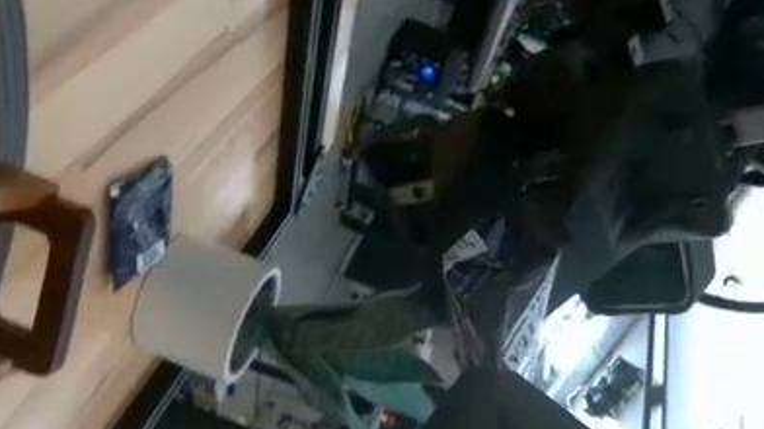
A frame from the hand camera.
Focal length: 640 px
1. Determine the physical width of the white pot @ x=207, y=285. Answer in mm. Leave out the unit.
77
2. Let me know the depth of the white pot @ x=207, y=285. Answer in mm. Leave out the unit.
450
